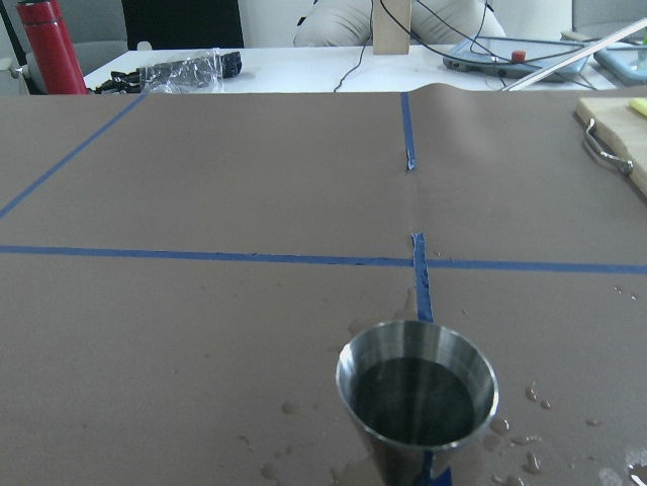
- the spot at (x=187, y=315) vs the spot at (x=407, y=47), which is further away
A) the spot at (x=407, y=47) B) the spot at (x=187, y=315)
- A) the spot at (x=407, y=47)
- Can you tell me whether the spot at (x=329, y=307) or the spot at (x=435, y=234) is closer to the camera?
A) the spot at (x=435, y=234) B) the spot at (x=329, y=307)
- B) the spot at (x=329, y=307)
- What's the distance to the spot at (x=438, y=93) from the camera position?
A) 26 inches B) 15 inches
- A) 26 inches
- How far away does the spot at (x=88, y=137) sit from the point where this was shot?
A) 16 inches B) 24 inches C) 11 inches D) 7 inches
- B) 24 inches
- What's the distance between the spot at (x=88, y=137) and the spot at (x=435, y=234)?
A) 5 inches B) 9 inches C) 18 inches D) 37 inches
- C) 18 inches
